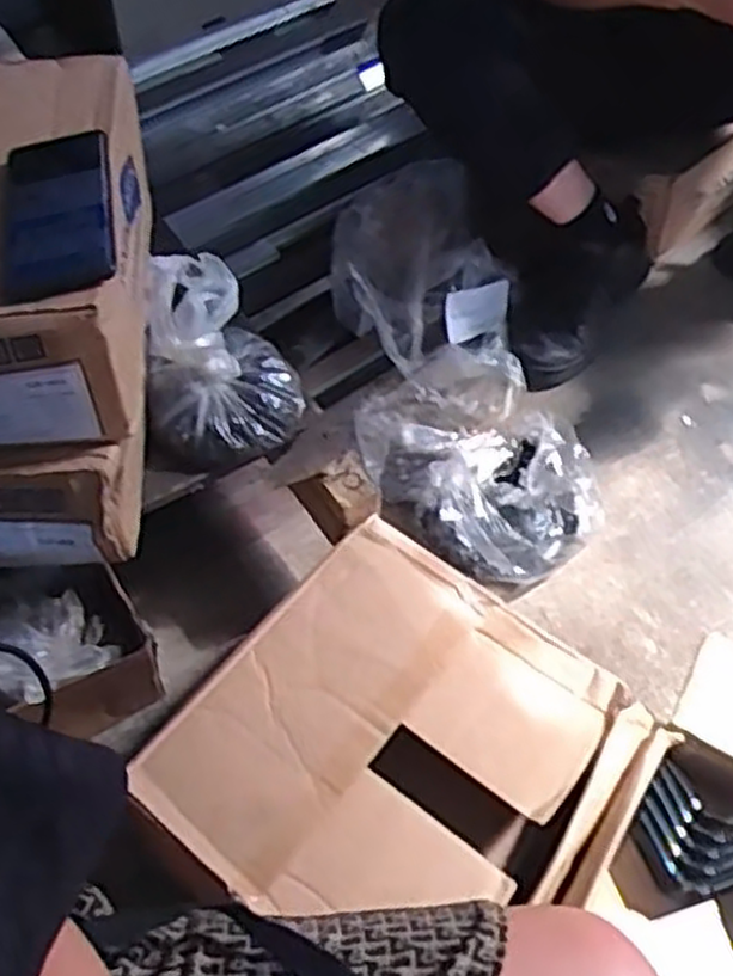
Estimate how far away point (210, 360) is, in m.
0.731
